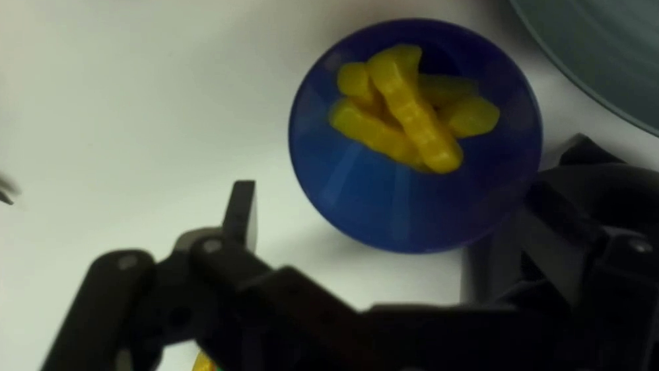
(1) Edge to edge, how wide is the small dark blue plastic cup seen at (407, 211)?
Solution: 8.0 cm
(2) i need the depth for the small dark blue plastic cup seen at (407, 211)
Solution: 15.9 cm
